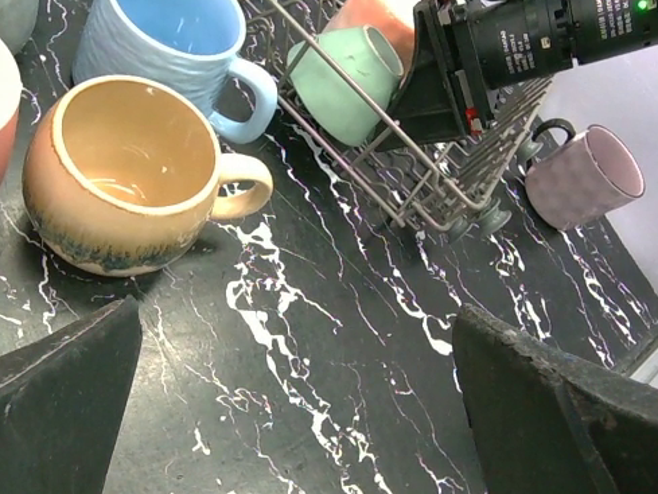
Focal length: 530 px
> i need the depth for the surface at 458,156
(Unit: inches) Roughly is fine. Reply in plain English.
The camera sees the surface at 458,156 at a depth of 22 inches.
> please estimate depth for the surface at 92,273
(Unit: inches) Roughly is fine. Reply in plain English.
Measured from the camera, the surface at 92,273 is 12 inches away.
> Depth estimate for the surface at 284,190, please. (Unit: inches) Roughly is fine. Reply in plain English.
The camera is separated from the surface at 284,190 by 16 inches.
> Relative to the camera, is the surface at 477,478 nearer than the surface at 647,280?
yes
> is the surface at 618,386 nearer to camera compared to the surface at 450,455
yes
